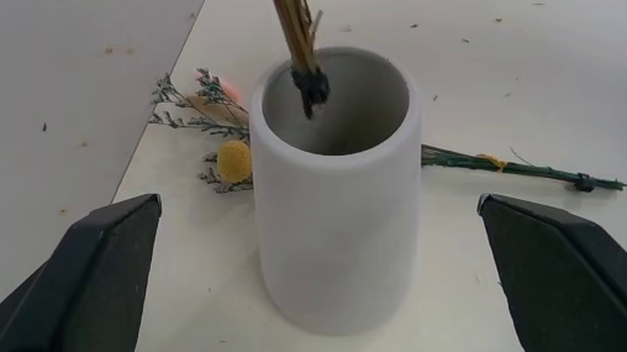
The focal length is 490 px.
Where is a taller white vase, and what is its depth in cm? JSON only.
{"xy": [336, 176], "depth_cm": 15.9}
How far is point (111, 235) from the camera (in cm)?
7.7
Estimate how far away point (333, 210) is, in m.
0.171
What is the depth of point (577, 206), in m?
0.278
